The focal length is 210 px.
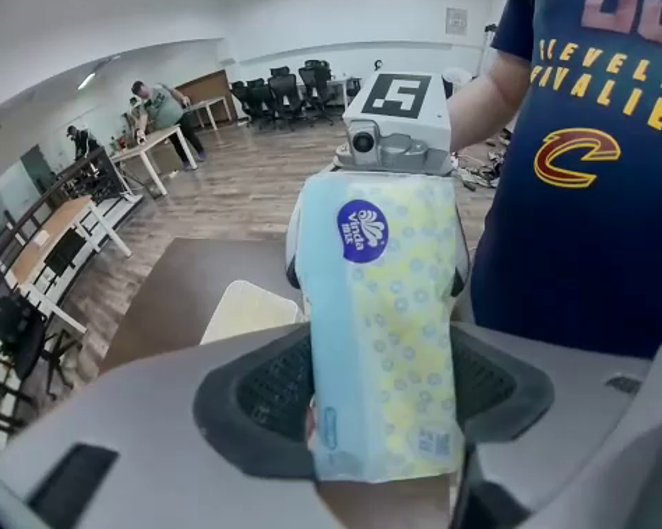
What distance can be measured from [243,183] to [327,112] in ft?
9.163

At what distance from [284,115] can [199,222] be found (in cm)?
318.5

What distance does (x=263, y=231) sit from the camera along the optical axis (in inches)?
70.83

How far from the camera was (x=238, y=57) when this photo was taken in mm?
3383

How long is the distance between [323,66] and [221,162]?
243.0 centimetres

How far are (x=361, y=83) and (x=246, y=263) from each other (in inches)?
194.84

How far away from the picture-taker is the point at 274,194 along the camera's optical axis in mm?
2136

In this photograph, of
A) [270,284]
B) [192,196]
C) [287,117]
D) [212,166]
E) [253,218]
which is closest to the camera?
[270,284]

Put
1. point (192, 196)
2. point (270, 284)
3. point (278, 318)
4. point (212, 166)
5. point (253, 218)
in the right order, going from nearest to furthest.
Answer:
point (278, 318) < point (270, 284) < point (253, 218) < point (192, 196) < point (212, 166)

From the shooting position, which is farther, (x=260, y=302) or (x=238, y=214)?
(x=238, y=214)

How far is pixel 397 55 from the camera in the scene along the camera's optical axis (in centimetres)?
287.1

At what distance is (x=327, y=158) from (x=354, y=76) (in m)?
2.898

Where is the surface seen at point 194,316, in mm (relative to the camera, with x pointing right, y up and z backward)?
(-320, -128, -480)

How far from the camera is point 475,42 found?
213.9 centimetres

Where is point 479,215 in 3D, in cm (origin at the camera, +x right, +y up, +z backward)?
(121.9, 37.1, -143.0)

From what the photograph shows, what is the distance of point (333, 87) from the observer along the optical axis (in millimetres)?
3136

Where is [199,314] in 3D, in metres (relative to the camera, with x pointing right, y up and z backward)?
(-0.308, -0.124, -0.480)

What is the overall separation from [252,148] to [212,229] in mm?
1994

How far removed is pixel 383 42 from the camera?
272.8 centimetres

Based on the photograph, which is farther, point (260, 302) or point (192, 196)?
point (192, 196)

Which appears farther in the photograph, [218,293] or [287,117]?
[287,117]

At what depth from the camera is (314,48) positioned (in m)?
3.080

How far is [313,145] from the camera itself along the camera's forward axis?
281.4 cm
